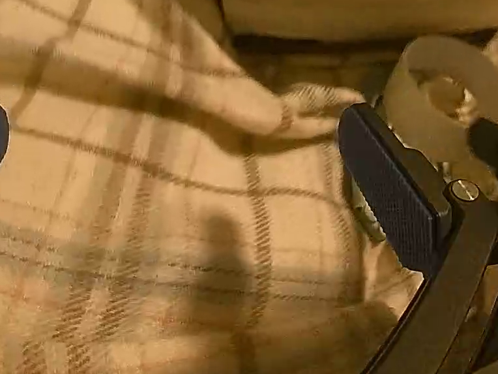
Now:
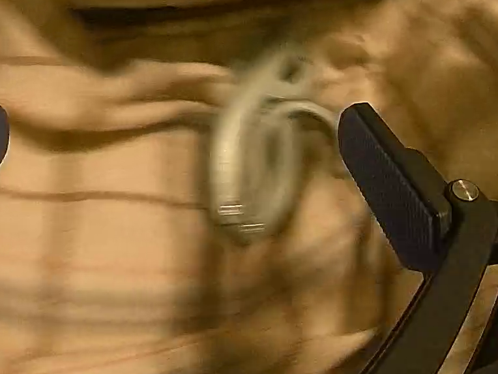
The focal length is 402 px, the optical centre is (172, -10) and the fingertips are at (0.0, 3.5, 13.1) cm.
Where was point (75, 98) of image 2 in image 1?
[274, 110]
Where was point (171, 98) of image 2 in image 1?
[328, 116]
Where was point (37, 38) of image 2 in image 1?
[227, 53]
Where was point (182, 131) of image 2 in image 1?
[332, 145]
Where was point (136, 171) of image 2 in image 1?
[308, 174]
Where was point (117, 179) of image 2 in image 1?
[296, 179]
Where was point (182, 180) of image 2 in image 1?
[337, 184]
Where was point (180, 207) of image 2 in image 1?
[338, 206]
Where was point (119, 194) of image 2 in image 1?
[299, 192]
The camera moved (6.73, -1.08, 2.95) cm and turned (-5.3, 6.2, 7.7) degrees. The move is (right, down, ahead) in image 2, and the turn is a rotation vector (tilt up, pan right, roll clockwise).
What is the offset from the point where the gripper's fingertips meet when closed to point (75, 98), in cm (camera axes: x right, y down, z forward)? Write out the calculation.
In image 1: (274, 110)
Lens distortion: small
Corrected for the turn = (274, 110) rotated by (5.3, -6.2, -7.7) degrees = (239, 57)
Shift in x = 239 - 75 = 164 px
Pixels from centre = 239 - 172 = 67 px
Depth = (focal length · move right - pixels from centre · move ahead) / shift = (402 · 6.73 - 67 · 2.95) / 164 = (2705.46 - 197.65) / 164 = 2507.81 / 164 = 15.3 cm
Right of the camera ≈ -3.8 cm
Down from the camera ≈ 4.3 cm
From the fingertips = (right, down, depth) - fingertips = (-3.8, 4.3, 15.3) - (0.0, 3.5, 13.1) = (-3.8, 0.8, 2.2) cm
Between the fingers? no
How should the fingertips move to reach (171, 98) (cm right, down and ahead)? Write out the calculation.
In image 1: (328, 116)
Lens distortion: too large to triangulate
Depth by eye ≈ 17.7 cm
Right of the camera ≈ -0.1 cm
Down from the camera ≈ 4.9 cm
From the fingertips = (right, down, depth) - fingertips = (-0.1, 4.9, 17.7) - (0.0, 3.5, 13.1) = (-0.1, 1.4, 4.6) cm
Between the fingers? no
